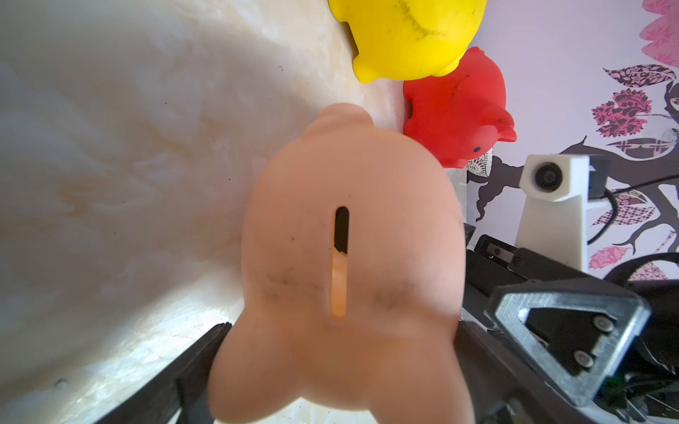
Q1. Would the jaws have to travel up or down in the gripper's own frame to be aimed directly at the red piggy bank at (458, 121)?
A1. up

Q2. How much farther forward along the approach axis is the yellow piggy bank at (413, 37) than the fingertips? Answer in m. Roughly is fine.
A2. about 0.13 m

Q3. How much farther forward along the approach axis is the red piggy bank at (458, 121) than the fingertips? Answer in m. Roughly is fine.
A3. about 0.20 m

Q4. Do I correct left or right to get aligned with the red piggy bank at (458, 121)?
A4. right

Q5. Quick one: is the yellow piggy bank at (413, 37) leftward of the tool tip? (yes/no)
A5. no

